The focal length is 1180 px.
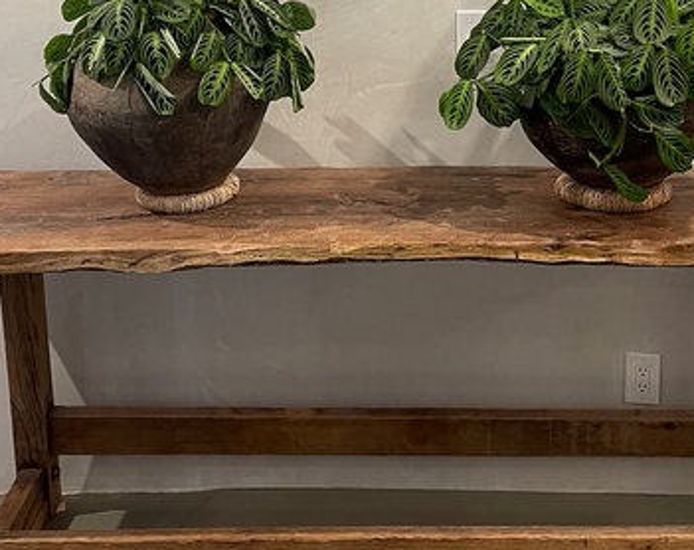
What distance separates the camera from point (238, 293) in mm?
2354

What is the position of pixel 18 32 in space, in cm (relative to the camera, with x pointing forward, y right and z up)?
(221, -61, 45)

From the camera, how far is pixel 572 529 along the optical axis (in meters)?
1.86

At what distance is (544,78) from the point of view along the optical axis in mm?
1729

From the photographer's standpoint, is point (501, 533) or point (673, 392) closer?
point (501, 533)

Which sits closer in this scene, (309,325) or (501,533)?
(501,533)

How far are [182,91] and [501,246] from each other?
53 centimetres

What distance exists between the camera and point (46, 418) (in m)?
2.31

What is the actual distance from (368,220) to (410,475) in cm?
77

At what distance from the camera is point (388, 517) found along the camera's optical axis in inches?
90.8

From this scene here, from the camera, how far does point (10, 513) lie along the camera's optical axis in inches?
84.3

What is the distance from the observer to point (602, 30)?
1.73 m

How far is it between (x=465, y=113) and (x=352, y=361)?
29.2 inches

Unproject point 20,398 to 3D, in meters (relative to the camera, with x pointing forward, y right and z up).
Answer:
(2.28, -0.62, -0.23)

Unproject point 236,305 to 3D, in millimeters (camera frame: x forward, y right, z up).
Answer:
(2359, -219, -61)

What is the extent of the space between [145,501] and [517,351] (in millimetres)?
809

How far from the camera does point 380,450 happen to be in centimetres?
227

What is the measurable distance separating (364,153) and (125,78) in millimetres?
596

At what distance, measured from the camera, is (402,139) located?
2225mm

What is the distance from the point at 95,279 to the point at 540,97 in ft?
3.39

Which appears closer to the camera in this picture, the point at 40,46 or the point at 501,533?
the point at 501,533
